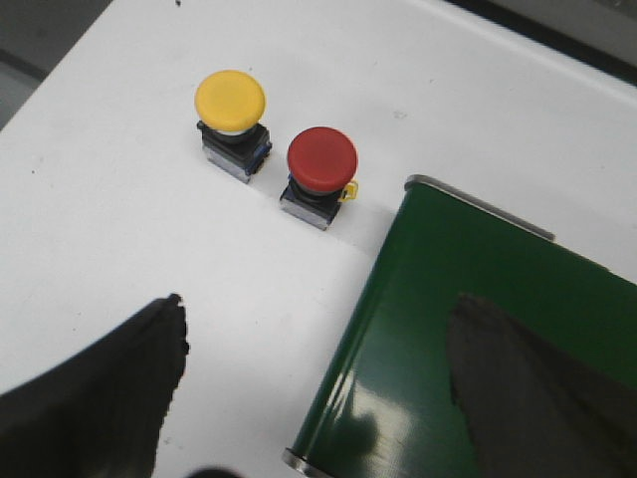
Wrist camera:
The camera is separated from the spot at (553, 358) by eighty-four millimetres.
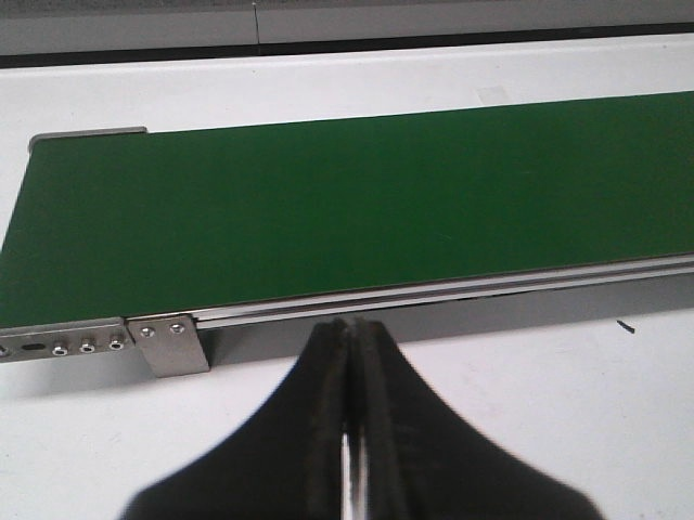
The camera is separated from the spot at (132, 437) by three hundred twenty-two millimetres.
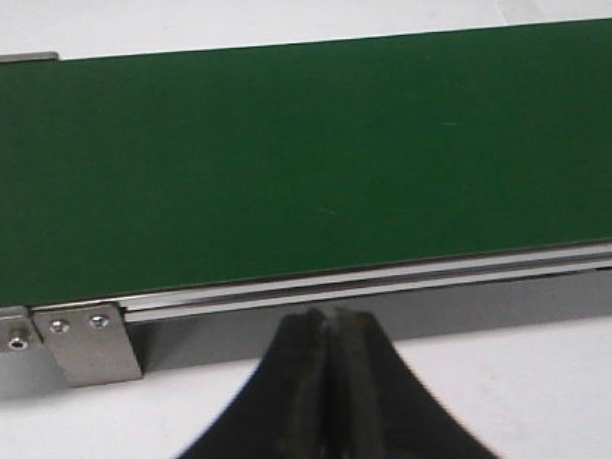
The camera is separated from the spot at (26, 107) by three hundred sixty-four millimetres.
